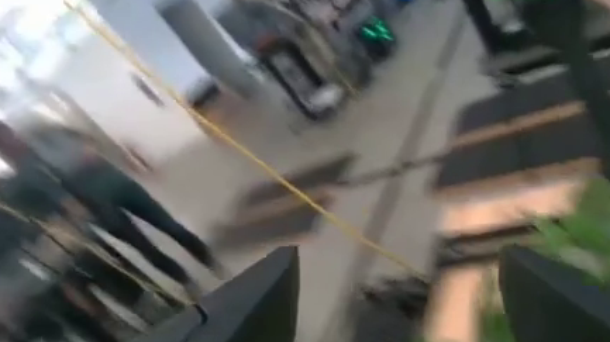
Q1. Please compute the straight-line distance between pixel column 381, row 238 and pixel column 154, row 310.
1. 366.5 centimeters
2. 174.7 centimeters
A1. 2.

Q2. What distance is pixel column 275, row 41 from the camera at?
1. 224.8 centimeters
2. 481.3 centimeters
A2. 2.

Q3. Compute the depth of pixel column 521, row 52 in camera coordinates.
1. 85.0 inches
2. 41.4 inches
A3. 2.

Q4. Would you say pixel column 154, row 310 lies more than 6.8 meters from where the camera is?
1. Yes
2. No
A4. 2.

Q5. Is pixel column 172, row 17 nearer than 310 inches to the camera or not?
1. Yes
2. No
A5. 1.

